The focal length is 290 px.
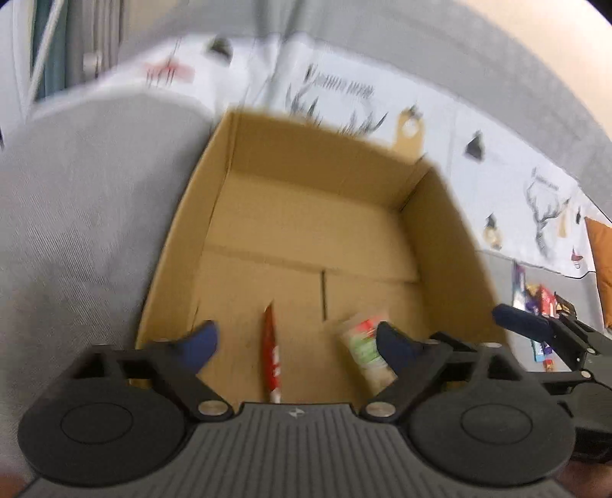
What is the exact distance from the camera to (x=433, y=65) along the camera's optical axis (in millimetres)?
438

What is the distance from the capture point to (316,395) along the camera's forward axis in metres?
0.24

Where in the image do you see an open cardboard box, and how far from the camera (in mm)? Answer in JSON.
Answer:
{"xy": [184, 215], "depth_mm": 195}

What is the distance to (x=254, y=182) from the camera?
1.213 ft

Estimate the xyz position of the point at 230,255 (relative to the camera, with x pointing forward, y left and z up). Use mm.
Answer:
(299, 75, 1)

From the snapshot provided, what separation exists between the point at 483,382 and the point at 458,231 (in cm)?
27.5

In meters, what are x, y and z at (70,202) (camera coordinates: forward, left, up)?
(0.133, 0.144, 0.034)

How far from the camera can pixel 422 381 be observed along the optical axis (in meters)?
0.07

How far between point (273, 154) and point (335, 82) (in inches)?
8.77

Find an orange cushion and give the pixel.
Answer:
(603, 249)

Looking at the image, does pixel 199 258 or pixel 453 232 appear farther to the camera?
pixel 453 232

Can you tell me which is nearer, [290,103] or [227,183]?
[227,183]

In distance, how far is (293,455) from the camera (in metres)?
0.05

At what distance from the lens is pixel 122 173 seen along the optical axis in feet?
0.55

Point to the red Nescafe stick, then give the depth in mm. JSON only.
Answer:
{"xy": [272, 353], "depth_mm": 237}

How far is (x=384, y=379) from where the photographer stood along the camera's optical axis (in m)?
0.23

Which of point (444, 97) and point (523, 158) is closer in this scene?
point (444, 97)

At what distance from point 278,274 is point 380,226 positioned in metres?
0.17

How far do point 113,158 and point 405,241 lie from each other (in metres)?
0.36

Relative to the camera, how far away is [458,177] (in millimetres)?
497
